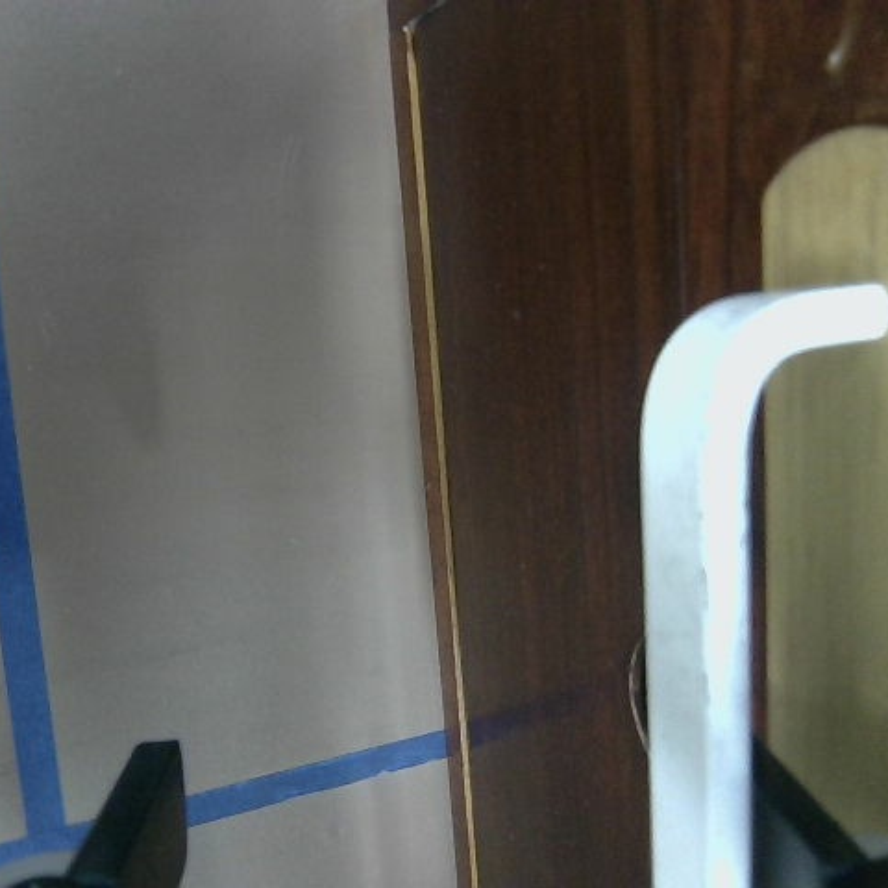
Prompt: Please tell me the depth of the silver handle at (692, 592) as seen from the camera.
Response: about 111 millimeters

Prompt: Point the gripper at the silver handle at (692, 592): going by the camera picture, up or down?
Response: up

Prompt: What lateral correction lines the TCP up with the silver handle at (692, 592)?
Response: right 29 millimeters

